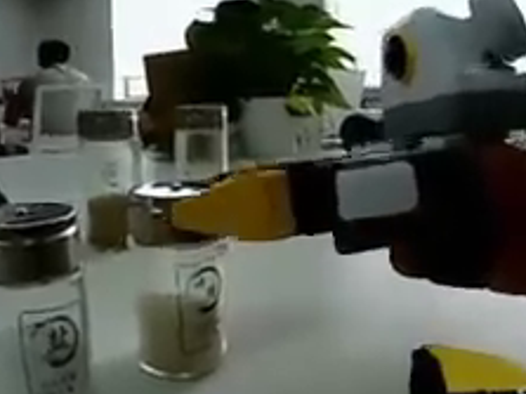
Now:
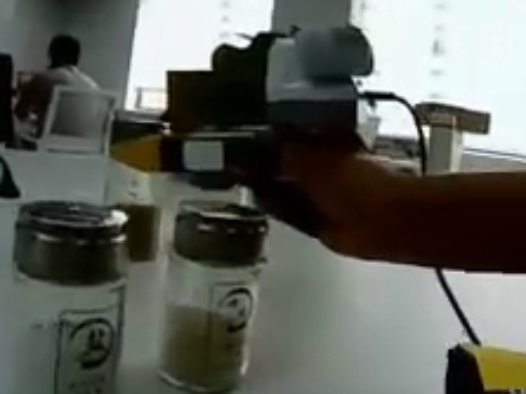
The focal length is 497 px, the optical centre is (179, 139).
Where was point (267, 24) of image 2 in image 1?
out of view
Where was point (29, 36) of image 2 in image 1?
[7, 43]
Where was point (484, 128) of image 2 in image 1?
hidden
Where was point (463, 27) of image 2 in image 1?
out of view
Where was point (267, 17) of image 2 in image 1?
out of view
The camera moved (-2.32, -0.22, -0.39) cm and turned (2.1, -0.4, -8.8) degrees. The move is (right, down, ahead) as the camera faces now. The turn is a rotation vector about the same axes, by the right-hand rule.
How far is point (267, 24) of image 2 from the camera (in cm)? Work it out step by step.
Same point in image 1: out of view, so can't triangulate
Depth by eye: about 336.9 cm
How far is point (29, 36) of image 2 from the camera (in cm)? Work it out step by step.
Same point in image 1: (7, 43)
Lens distortion: too large to triangulate
Depth by eye: about 526.0 cm
